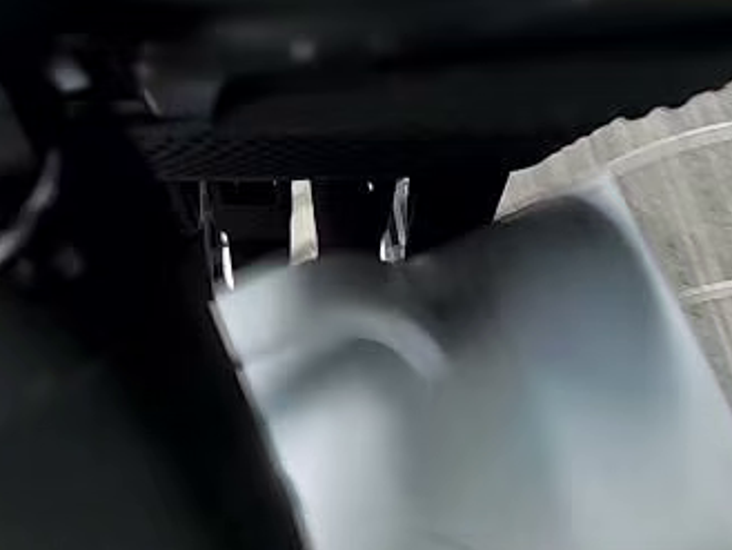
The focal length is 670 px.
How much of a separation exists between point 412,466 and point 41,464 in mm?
72

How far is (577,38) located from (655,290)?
6.5 centimetres

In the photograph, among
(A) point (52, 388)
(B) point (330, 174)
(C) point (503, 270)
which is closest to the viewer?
(A) point (52, 388)

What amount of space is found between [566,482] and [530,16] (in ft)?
0.232

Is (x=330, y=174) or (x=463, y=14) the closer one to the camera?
(x=463, y=14)

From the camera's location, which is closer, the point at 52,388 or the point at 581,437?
the point at 52,388

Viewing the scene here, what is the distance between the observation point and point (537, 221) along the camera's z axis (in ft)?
0.376

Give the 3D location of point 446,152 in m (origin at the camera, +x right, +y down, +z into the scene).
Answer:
(0.008, -0.012, 0.069)

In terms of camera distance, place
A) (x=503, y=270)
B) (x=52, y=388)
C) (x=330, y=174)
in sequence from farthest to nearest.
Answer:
1. (x=503, y=270)
2. (x=330, y=174)
3. (x=52, y=388)

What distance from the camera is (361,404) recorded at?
10.7 cm

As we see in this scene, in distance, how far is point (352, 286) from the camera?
0.359 feet

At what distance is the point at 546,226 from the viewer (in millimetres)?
114

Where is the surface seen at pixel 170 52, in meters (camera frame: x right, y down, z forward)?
(-0.014, -0.016, 0.050)

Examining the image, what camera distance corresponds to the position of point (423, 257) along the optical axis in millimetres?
113

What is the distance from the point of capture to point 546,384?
103 mm

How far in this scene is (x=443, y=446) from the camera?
10.8 centimetres

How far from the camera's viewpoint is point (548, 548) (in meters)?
0.103

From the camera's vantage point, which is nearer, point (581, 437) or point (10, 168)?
point (10, 168)

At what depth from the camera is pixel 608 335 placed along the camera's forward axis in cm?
10.4

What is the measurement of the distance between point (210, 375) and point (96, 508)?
1.3cm

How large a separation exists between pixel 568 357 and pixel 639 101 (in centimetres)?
4.5

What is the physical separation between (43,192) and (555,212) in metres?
0.091

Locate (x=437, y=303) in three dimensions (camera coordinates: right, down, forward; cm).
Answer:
(1.1, 0.5, 10.9)
